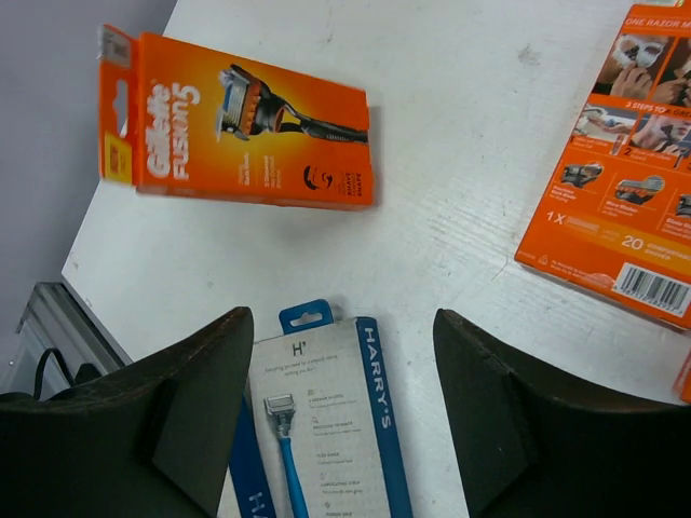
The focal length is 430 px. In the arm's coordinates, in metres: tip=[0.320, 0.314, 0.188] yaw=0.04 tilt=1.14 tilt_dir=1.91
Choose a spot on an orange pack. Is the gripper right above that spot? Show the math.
Orange pack: at (224, 126)
Where the gripper would land: (476, 324)
Offset right in the image ~ -0.116 m
Offset up in the image ~ 0.123 m
Image right, in the arm's axes = (cos(yaw), sin(yaw)) = (cos(0.04), sin(0.04)) = (0.999, 0.040)
Image up, in the arm's axes = (-sin(yaw), cos(yaw)) = (-0.040, 0.999)
Move = offset right * image right + offset up * image up = -0.116 * (0.999, 0.040) + 0.123 * (-0.040, 0.999) = (-0.121, 0.118) m
Target = tip + move = (0.320, 0.314) + (-0.121, 0.118) = (0.199, 0.432) m
Distance to move = sqrt((-0.121)**2 + 0.118**2) = 0.169 m
Lined up (within 0.02 m)? 0.169 >= 0.02, so no
